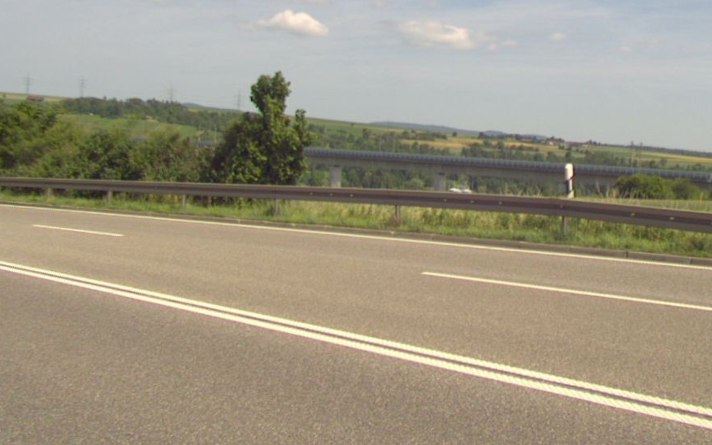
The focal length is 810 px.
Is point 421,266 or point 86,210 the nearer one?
point 421,266

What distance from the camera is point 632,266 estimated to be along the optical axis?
11006 millimetres

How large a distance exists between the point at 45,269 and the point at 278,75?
12.8 meters

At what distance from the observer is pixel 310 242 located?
15273 mm

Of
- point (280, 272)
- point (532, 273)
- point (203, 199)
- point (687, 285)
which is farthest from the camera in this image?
point (203, 199)

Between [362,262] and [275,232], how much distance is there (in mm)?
6102

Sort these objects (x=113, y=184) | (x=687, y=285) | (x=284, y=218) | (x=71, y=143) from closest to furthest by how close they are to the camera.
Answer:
1. (x=687, y=285)
2. (x=284, y=218)
3. (x=113, y=184)
4. (x=71, y=143)

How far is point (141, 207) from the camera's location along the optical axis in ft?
81.3

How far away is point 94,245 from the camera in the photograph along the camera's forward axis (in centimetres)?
1544

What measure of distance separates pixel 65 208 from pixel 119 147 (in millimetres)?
4454

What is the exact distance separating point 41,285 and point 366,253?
16.0 ft

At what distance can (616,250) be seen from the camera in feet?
40.4

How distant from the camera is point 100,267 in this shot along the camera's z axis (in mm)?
12049

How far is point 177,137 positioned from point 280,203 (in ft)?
34.3

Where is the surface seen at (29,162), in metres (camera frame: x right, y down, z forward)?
(-13.51, -2.53, 35.60)

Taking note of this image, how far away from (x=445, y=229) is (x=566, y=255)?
560 centimetres

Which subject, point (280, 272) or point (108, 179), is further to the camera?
point (108, 179)

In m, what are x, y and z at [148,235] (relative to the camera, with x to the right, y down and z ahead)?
(-4.21, 0.22, 17.35)

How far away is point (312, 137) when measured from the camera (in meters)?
23.2

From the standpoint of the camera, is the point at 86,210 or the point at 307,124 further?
the point at 86,210

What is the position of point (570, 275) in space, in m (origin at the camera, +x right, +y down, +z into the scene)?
(2.74, 0.66, 10.20)

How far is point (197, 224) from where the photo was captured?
20471 millimetres

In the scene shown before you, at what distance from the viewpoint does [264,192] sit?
63.6ft
